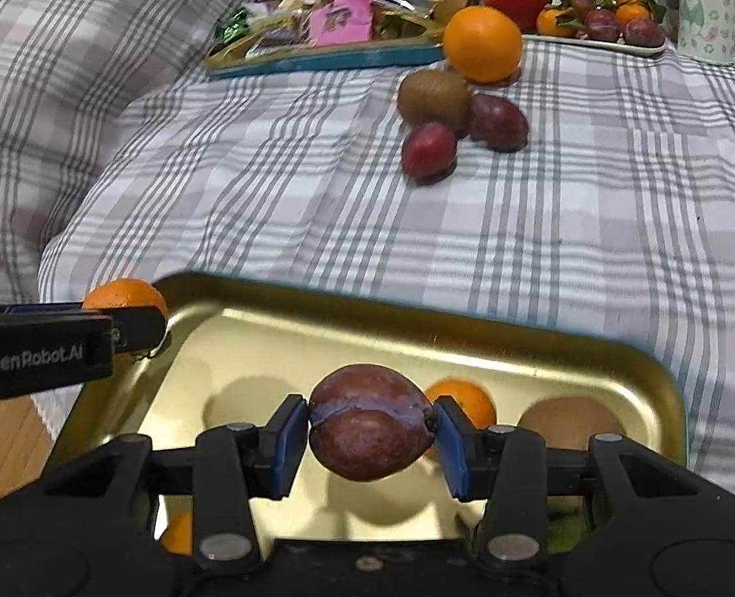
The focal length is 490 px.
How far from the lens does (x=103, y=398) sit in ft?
0.84

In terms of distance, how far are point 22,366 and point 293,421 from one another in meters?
0.07

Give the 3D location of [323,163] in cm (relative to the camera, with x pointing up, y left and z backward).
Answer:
(10.3, 3.4, -36.6)

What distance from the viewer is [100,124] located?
1.539ft

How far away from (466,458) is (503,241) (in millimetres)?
202

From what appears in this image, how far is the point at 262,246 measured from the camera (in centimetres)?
32.2

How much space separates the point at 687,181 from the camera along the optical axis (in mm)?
275

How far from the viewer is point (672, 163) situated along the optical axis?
0.29m

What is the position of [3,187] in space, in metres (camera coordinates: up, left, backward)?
(0.104, 0.348, -0.365)

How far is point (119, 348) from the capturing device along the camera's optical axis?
0.17 m

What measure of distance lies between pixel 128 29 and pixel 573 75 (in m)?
0.47

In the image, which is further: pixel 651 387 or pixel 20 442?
pixel 20 442

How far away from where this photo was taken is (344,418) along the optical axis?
12.9 centimetres

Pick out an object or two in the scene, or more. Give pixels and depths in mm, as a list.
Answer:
- dark plum (369, 430): 126 mm
- kiwi (572, 422): 189 mm

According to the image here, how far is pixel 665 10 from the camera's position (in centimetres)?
39.3

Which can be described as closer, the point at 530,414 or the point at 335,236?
the point at 530,414

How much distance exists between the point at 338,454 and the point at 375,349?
0.14m

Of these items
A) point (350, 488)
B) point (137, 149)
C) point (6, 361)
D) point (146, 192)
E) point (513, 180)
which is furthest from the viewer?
point (137, 149)
